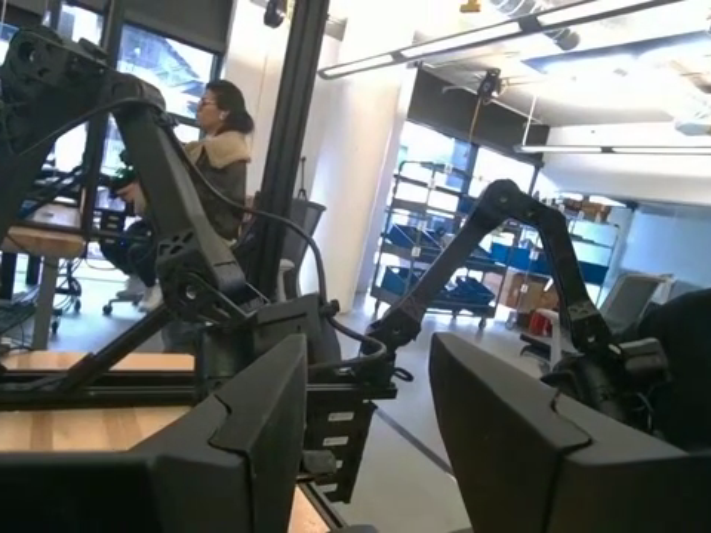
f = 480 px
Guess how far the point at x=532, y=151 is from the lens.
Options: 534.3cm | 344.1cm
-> 534.3cm
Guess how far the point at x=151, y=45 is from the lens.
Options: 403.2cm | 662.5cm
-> 403.2cm
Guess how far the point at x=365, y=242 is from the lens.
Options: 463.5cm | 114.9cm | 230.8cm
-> 463.5cm
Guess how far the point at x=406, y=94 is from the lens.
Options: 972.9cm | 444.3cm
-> 444.3cm
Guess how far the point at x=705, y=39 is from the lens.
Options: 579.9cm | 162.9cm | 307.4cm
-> 307.4cm
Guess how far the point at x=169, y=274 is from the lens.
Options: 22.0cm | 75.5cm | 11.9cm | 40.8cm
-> 40.8cm
